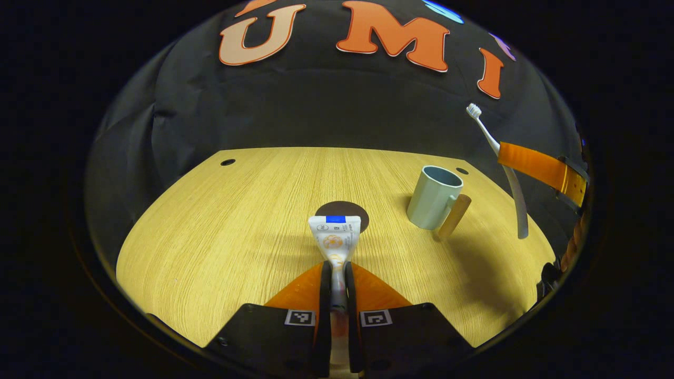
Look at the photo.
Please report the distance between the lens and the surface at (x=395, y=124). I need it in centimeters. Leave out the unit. 53.7
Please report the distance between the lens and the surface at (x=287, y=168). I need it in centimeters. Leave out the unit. 42.1
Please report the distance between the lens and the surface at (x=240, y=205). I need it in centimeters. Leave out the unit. 28.7
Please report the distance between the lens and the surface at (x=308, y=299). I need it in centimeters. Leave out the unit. 8.6
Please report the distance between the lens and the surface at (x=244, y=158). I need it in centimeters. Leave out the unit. 48.5
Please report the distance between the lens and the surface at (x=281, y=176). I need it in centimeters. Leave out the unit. 38.3
